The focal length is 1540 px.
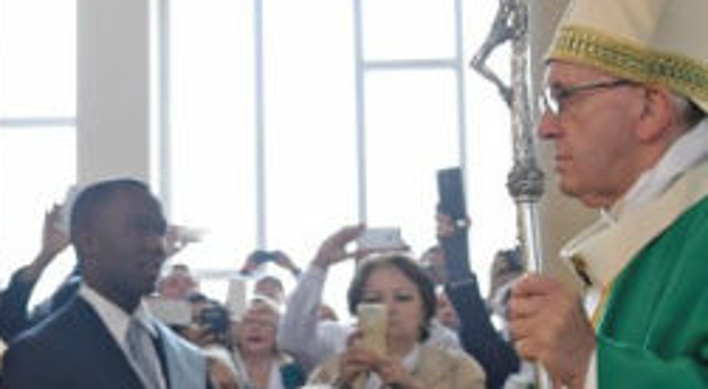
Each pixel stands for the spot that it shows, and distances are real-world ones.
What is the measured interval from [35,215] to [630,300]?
10.9m

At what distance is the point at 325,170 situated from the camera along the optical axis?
12.8m

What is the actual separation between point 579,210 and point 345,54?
9.52 metres

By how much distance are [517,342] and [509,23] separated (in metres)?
0.53

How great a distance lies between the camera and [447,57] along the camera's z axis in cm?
1294

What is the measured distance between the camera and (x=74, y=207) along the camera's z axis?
3.58 meters

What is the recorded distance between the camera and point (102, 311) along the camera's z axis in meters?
3.43

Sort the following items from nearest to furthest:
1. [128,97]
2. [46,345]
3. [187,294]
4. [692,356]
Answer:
[692,356] → [46,345] → [187,294] → [128,97]

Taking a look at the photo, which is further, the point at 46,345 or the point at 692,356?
the point at 46,345

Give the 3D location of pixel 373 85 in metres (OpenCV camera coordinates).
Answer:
(0.16, -0.90, 12.96)

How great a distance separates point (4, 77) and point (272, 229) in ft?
8.52

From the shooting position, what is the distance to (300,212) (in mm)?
12686

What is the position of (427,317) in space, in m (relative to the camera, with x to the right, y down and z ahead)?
(0.22, 0.37, 4.69)

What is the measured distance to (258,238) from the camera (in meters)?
12.5

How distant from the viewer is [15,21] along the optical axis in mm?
12625

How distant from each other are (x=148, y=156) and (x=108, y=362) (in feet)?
27.2

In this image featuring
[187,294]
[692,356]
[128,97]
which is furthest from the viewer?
[128,97]

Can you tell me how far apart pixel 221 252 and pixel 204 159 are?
0.78 m

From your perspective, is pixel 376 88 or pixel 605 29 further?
pixel 376 88

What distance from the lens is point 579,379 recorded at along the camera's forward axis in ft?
6.55

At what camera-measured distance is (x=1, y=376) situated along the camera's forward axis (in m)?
3.29

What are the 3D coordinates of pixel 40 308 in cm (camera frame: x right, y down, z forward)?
(-92, 33, 443)
